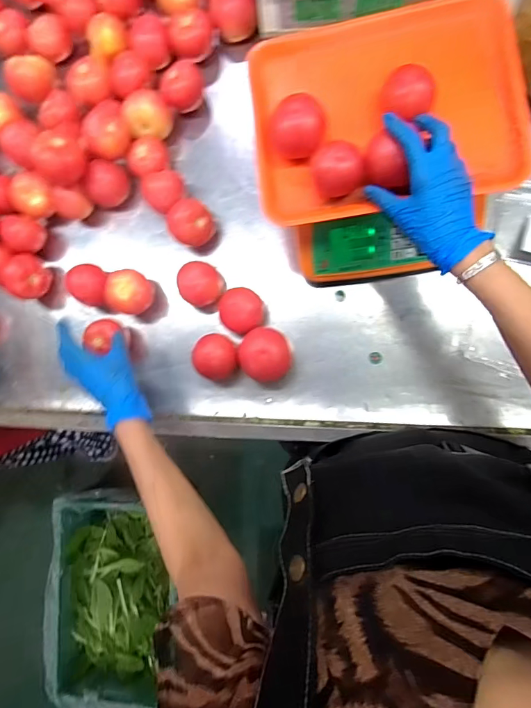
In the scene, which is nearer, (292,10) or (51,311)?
(292,10)

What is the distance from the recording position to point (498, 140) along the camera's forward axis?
447 millimetres

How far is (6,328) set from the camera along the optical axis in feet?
2.245

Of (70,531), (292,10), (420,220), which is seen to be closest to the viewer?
(420,220)

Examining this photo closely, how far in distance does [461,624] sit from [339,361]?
38.8 cm

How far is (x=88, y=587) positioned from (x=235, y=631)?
1.271 metres

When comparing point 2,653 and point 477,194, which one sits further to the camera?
point 2,653

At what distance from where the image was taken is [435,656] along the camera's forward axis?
0.193m

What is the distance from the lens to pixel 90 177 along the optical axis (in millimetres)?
600

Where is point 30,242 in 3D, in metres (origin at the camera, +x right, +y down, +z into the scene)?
(-0.365, -0.173, 0.634)

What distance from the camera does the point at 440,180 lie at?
1.309ft

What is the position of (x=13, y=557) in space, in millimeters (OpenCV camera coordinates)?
(-959, 774, 1554)

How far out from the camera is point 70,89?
24.01 inches

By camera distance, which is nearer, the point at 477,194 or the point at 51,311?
the point at 477,194

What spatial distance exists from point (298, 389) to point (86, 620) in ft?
4.102

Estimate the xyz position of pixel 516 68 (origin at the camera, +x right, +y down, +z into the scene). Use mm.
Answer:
(271, -307, 440)

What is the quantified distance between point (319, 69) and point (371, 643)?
1.849 feet

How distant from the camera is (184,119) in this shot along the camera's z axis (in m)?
0.636

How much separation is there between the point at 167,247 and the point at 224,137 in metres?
0.194

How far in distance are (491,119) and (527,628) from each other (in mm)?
480

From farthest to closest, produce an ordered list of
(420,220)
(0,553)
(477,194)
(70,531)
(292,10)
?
1. (0,553)
2. (70,531)
3. (292,10)
4. (477,194)
5. (420,220)

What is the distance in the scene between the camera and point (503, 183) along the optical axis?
1.499ft

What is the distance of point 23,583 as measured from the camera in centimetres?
155.3
